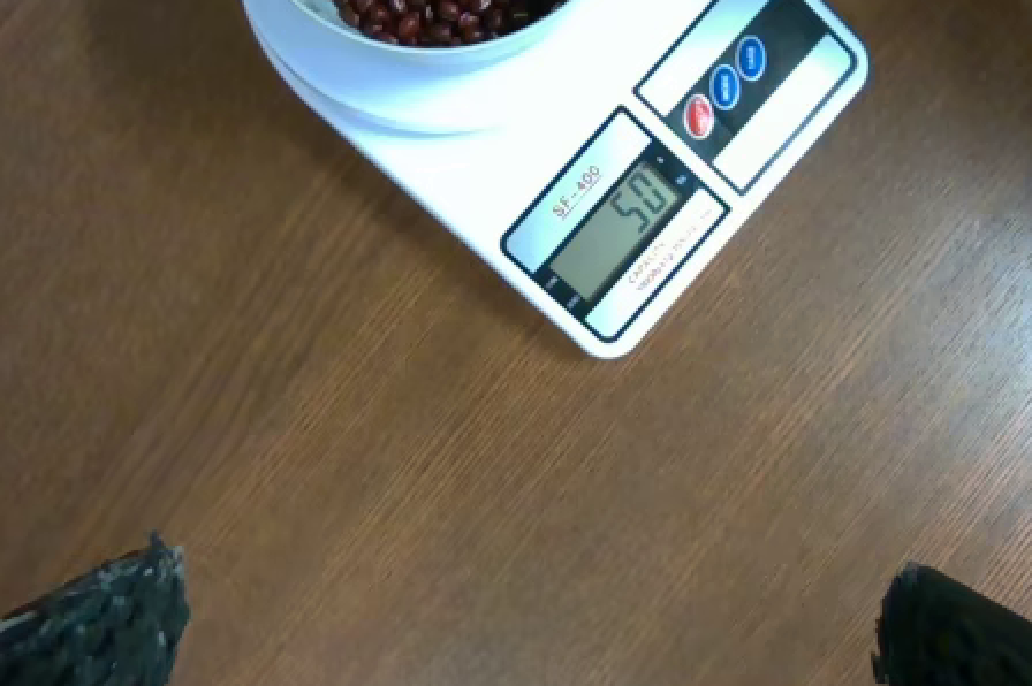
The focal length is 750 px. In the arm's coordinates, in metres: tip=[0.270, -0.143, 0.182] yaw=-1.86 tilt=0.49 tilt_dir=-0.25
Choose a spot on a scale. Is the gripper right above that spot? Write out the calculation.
Scale: at (597, 148)
Going straight down, the gripper lands at: (552, 442)
Error right in the image ≈ 0.015 m
Error up in the image ≈ 0.108 m
Image right, in the arm's axes = (cos(yaw), sin(yaw)) = (cos(-1.86), sin(-1.86)) = (-0.285, -0.958)
Image up, in the arm's axes = (-sin(yaw), cos(yaw)) = (0.958, -0.285)
Move = error right × image right + error up × image up = 0.015 × (-0.285, -0.958) + 0.108 × (0.958, -0.285) = (0.099, -0.045) m
New position = tip + move = (0.270, -0.143) + (0.099, -0.045) = (0.369, -0.188) m
Distance to move = √(0.099² + (-0.045)²) = 0.109 m
Lined up (within 0.02 m)? 0.109 ≥ 0.02, so no
